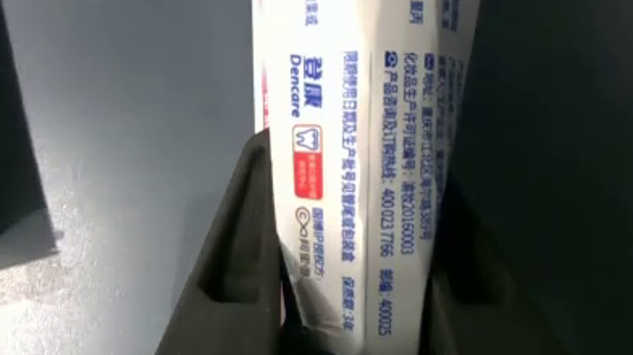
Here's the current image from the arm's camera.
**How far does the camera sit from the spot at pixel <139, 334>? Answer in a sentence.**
From the lens, the spot at pixel <139, 334> is about 6.1 in away.

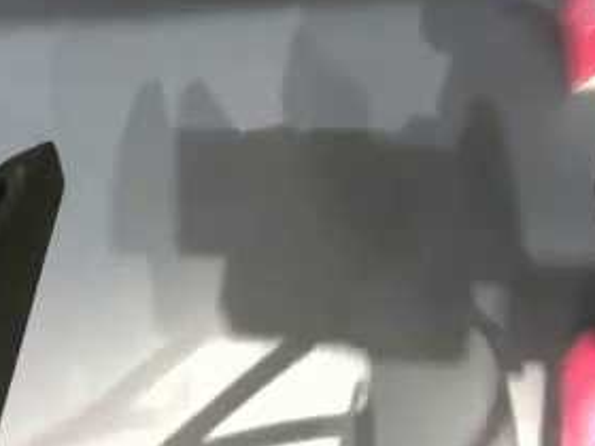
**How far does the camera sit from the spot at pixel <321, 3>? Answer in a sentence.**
From the lens, the spot at pixel <321, 3> is about 7.6 in away.

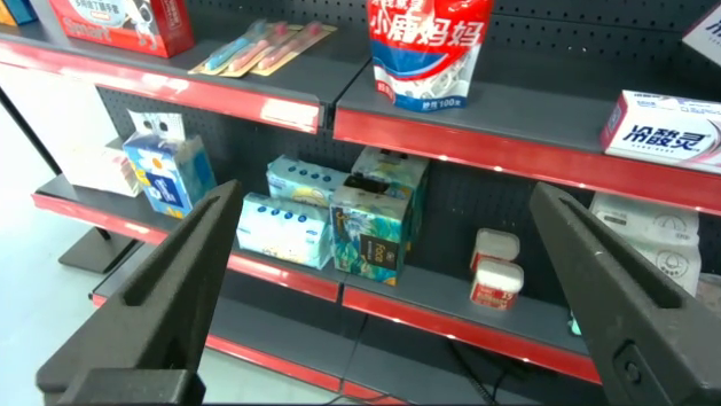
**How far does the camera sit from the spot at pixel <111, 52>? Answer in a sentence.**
From the lens, the spot at pixel <111, 52> is about 24.3 in away.

